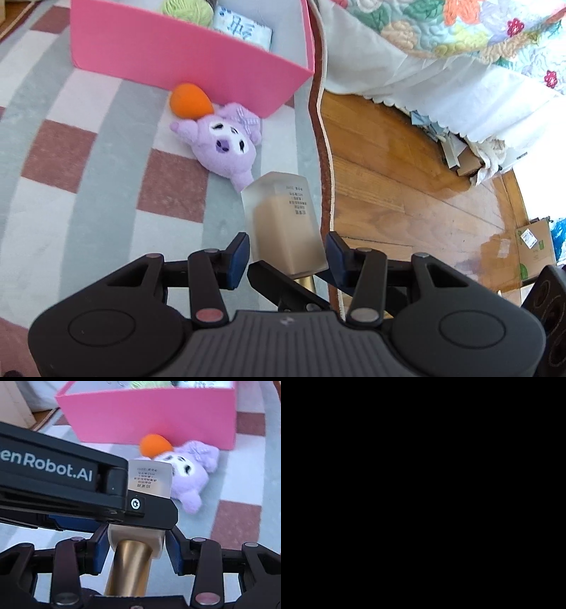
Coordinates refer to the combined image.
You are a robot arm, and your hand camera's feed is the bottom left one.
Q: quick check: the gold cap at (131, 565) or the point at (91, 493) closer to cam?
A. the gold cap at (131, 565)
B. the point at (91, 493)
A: B.
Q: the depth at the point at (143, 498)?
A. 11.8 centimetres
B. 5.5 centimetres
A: A.
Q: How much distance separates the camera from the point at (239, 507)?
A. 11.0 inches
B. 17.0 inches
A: A.
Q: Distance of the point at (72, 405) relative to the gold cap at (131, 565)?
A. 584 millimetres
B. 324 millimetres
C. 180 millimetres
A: B.
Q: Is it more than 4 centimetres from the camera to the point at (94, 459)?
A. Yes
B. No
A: A.
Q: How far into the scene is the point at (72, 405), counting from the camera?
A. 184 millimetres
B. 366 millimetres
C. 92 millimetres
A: B.
